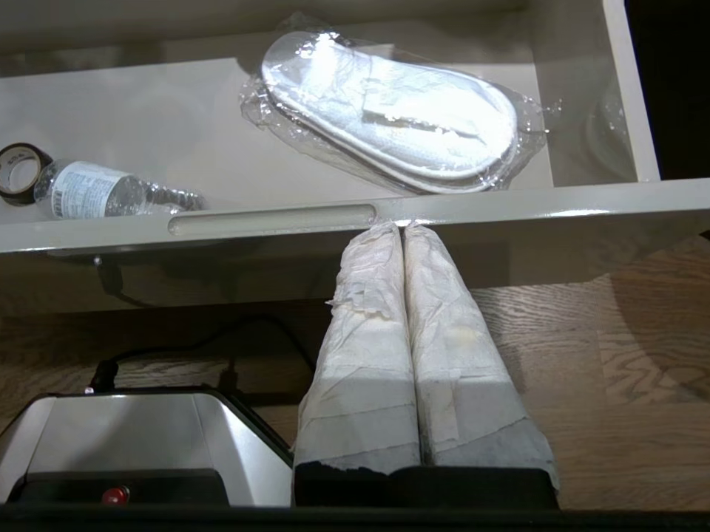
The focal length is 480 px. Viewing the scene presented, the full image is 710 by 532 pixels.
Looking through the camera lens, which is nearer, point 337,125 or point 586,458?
point 337,125

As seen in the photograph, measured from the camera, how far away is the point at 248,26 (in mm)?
541

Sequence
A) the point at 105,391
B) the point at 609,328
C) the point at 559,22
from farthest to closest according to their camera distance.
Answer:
the point at 609,328 > the point at 105,391 > the point at 559,22

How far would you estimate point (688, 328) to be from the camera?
2.681 ft

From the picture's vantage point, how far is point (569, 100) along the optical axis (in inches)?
16.97

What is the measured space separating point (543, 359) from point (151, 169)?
67.7cm

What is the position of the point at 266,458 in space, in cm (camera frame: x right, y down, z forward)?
(-10.6, 23.2, 57.3)

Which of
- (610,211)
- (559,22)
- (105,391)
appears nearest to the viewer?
(610,211)

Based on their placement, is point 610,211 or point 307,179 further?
point 307,179

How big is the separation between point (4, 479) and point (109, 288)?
0.39m

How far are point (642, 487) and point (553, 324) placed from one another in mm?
296

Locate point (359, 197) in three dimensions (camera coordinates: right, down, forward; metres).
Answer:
(0.005, -0.071, 0.497)

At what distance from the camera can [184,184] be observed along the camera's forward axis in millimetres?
515

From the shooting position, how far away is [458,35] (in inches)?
20.96

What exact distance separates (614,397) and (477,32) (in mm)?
631

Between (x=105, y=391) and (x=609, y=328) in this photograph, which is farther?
(x=609, y=328)

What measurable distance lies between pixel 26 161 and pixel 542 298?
784 millimetres

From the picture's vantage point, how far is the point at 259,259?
321mm

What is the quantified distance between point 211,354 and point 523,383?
1.809ft

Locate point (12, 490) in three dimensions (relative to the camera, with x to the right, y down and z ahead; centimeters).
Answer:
(-41.7, 27.3, 57.8)

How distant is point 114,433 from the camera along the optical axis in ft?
1.94

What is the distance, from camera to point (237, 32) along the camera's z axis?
550 millimetres

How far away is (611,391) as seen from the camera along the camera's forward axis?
0.80 m
